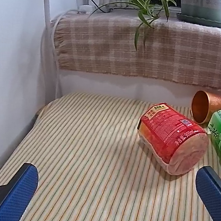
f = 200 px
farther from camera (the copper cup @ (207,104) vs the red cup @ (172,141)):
copper cup
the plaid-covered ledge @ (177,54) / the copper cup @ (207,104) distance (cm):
13.0
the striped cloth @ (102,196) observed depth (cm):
25.9
